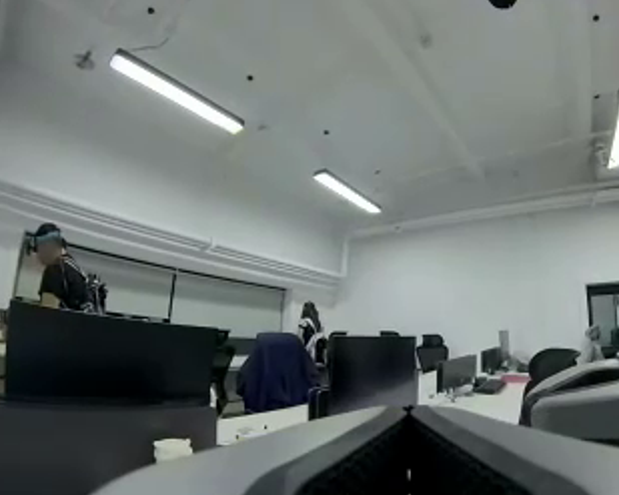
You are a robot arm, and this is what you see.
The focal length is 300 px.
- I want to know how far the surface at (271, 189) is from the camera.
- 4.675 meters
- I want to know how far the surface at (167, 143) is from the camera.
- 3.727 meters
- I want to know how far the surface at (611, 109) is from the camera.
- 2.178 meters
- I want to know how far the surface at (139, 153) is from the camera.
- 3.479 meters
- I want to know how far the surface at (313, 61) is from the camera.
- 2.641 meters
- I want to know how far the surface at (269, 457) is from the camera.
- 0.068 meters
